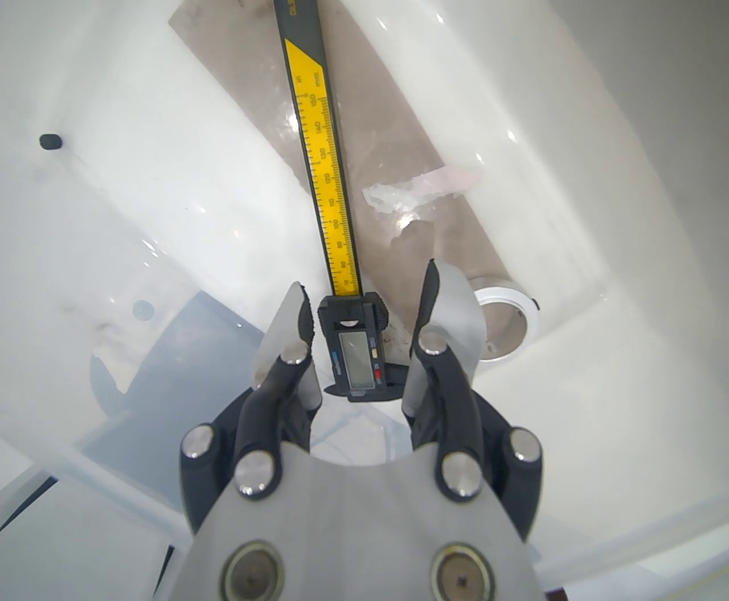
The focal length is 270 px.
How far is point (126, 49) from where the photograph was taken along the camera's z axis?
106 mm

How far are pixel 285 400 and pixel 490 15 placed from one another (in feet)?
0.500

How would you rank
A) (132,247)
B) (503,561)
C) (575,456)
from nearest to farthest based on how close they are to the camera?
(503,561) < (132,247) < (575,456)

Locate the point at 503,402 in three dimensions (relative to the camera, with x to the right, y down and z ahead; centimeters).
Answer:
(9.2, 7.5, 17.5)

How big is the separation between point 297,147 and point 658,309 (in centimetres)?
20.9

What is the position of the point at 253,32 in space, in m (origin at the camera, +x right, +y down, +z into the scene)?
(-0.044, -0.102, 0.102)

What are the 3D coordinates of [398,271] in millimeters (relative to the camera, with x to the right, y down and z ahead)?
(18, -8, 141)

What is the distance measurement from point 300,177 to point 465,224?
80mm

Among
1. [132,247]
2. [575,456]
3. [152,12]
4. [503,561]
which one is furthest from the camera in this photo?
[575,456]

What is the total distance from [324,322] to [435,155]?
0.304 feet

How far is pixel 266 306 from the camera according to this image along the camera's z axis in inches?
6.18

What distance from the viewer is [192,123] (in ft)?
0.389

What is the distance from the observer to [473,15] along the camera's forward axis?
0.314 feet

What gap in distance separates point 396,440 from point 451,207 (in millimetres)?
159

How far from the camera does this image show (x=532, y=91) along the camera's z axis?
10.5 cm

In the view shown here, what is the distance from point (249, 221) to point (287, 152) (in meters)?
0.040

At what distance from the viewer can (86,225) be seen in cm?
13.7

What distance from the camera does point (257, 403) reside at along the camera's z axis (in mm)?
73

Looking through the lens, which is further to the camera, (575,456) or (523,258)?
(575,456)

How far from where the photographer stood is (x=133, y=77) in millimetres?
111

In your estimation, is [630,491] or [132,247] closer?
[132,247]

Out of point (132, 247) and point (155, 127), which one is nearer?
point (155, 127)

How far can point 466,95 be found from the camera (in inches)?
4.23
